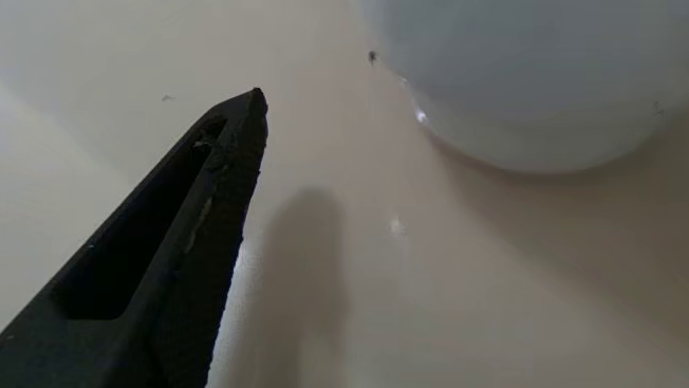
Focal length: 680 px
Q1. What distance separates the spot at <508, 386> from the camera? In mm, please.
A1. 121 mm

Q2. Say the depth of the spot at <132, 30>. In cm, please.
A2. 18.9 cm

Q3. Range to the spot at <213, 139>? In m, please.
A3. 0.114 m

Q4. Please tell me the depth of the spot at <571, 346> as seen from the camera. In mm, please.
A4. 122 mm

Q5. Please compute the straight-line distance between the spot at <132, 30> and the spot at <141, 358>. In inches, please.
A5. 5.0 in

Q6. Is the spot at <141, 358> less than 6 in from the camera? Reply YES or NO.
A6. YES

